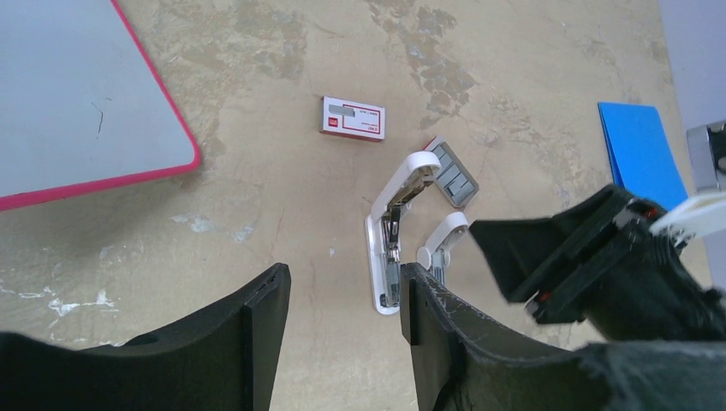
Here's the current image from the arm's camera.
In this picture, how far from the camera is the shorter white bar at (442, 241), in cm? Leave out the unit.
37.0

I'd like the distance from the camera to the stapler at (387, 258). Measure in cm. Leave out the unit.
36.4

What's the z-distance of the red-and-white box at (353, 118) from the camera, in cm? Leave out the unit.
38.3

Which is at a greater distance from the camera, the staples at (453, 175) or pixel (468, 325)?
staples at (453, 175)

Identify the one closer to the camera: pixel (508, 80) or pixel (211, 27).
pixel (211, 27)

